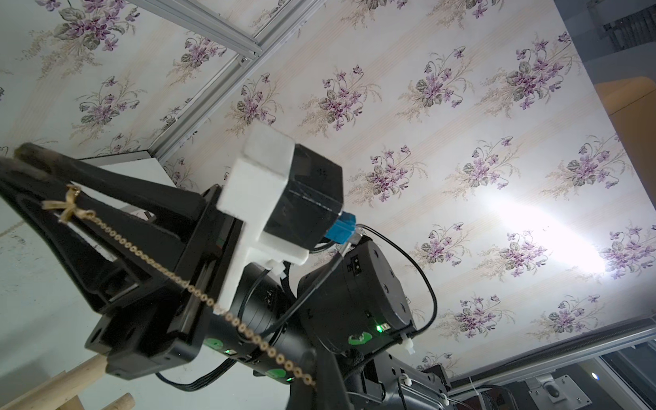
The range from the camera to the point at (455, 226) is 701 millimeters.
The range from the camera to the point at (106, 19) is 366 millimeters.
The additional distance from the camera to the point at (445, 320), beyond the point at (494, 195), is 103 millimeters.
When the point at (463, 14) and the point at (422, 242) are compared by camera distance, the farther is the point at (422, 242).
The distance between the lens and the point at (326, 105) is 673 millimeters.
